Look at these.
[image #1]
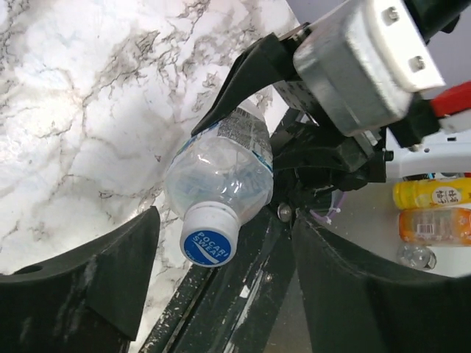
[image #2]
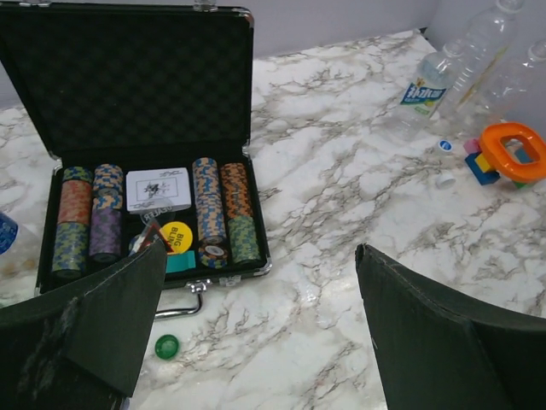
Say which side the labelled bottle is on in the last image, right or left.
Right
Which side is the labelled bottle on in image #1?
Right
